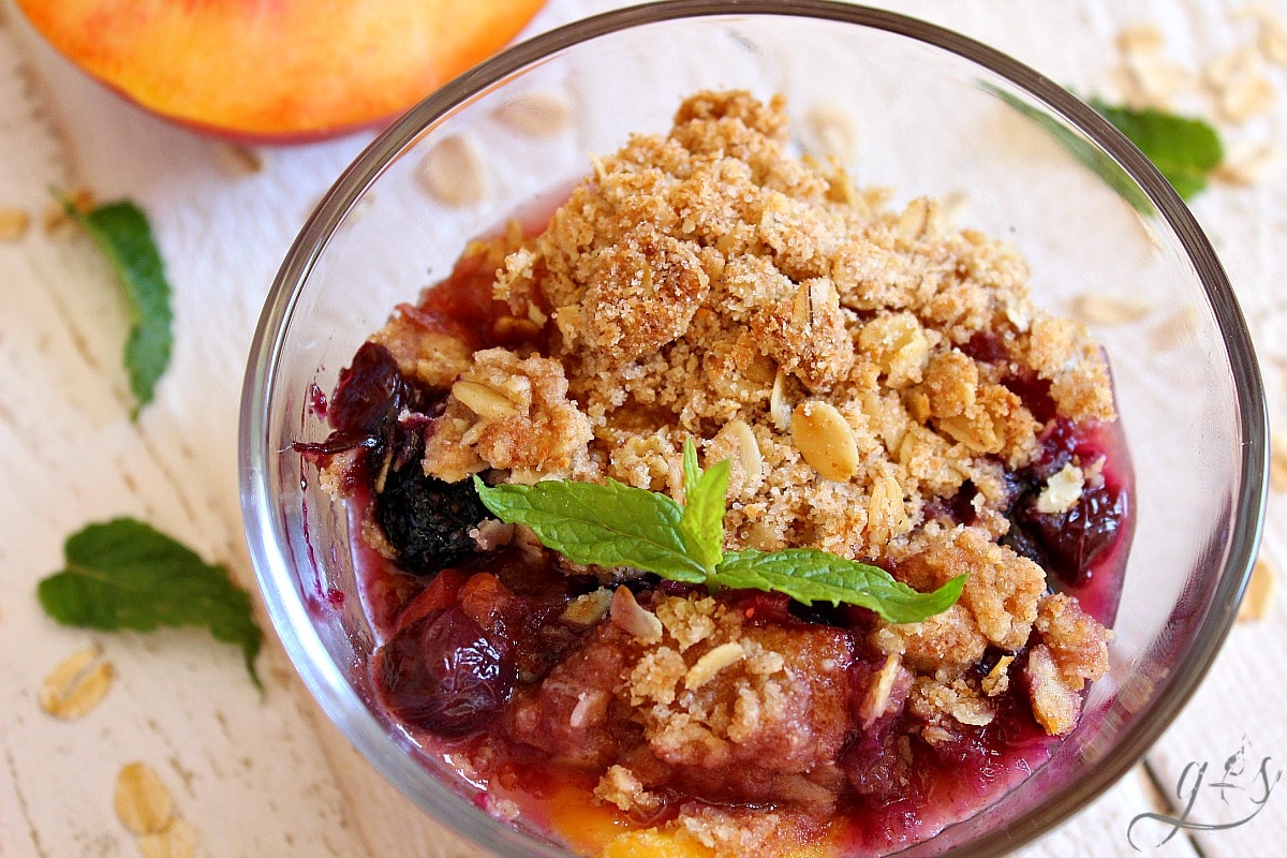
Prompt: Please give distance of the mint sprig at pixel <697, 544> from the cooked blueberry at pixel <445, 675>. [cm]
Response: Roughly 2.9 cm.

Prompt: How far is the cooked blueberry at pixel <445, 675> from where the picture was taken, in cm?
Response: Roughly 17.6 cm.

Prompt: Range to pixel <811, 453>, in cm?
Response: Roughly 18.4 cm.

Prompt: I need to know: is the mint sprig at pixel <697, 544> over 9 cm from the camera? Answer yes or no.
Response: Yes.

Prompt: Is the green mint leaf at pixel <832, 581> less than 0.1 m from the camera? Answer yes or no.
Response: No.

